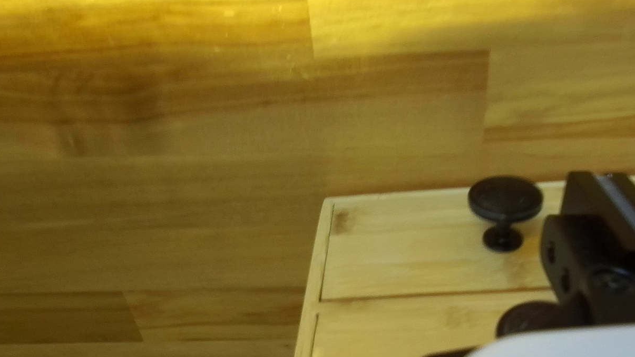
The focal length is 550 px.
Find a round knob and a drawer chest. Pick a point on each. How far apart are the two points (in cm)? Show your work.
Round knob: at (504, 201), depth ≈ 22.6 cm
Drawer chest: at (406, 252), depth ≈ 24.1 cm
Gap across the image ≈ 4.4 cm
Depth gap = 24.1 - 22.6 = 1.5 cm
Total distance = sqrt(gap across the image^2 + depth gap^2) = sqrt(4.4^2 + 1.5^2) = 4.6 cm
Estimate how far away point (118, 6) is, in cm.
23.7
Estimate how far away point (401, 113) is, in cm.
26.1
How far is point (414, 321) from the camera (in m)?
0.21
